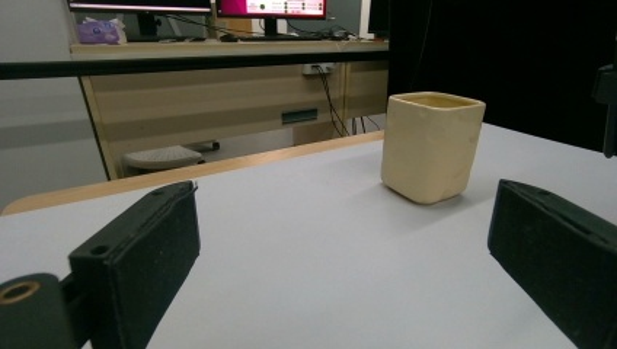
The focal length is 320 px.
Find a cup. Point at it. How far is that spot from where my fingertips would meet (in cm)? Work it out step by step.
Where the fingertips would meet: at (335, 195), depth ≈ 11.4 cm
Cup: at (432, 146), depth ≈ 31.6 cm
Ahead = object depth - fingertip depth = 31.6 - 11.4 = 20.2 cm
Right of the fingertips ≈ 11.5 cm
Down from the fingertips ≈ -3.6 cm
Straight-line distance = sqrt(ahead^2 + right^2 + down^2) = sqrt(20.2^2 + 11.5^2 + (-3.6)^2) = 23.5 cm
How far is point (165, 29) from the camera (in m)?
1.83
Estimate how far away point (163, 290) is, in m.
0.07
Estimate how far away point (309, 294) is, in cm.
23.5
